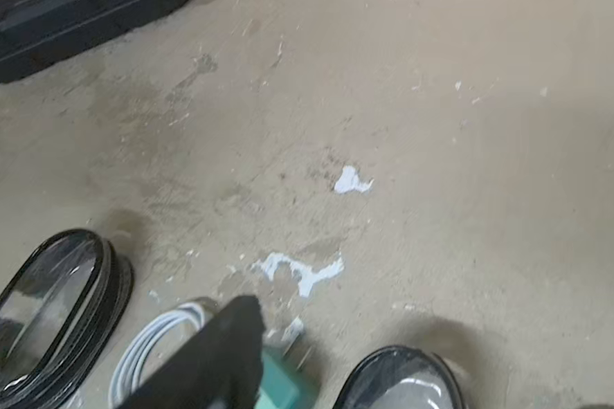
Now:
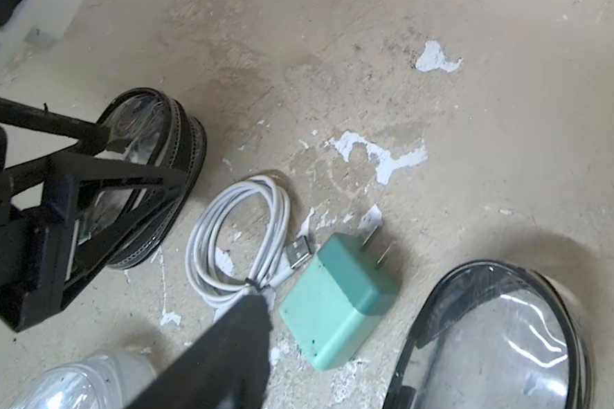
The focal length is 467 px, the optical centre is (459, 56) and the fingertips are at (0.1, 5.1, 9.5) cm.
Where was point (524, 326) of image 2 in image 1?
[425, 404]
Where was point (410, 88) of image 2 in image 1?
[329, 209]
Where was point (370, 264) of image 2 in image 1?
[292, 368]
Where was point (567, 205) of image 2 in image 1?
[458, 295]
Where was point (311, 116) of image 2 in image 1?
[239, 242]
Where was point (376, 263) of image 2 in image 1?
[298, 367]
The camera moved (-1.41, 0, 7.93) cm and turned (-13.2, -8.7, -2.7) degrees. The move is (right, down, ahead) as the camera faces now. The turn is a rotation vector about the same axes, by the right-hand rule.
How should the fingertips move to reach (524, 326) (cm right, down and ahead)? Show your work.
Match in image 1: (425, 404)
Lens distortion: small, but non-square pixels can throw off triangulation
Estimated depth ≈ 22.1 cm
Right of the camera ≈ 3.1 cm
Down from the camera ≈ 11.9 cm
Offset = (right, down, depth) - fingertips = (3.1, 11.9, 22.1) - (0.1, 5.1, 9.5) = (3.0, 6.8, 12.6) cm
If I closed now, would that point be between the fingertips? no
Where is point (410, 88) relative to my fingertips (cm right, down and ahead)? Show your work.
Match in image 1: (329, 209)
Lens distortion: small
Without the rotation = (329, 209) rotated by (13.2, 8.7, 2.7) degrees = (403, 89)
Shift in x = 403 - 410 = -7 px, too small to triangulate
Estimated depth ≈ 29.5 cm
Right of the camera = (x - centre x) · depth / focal length = (410 - 459) · 29.5 / 467 = -3.1 cm
Down from the camera = (y - centre y) · depth / focal length = (88 - 56) · 29.5 / 467 = 2.0 cm
Offset = (right, down, depth) - fingertips = (-3.1, 2.0, 29.5) - (0.1, 5.1, 9.5) = (-3.2, -3.1, 20.0) cm
If I closed now, would that point be between the fingertips? no
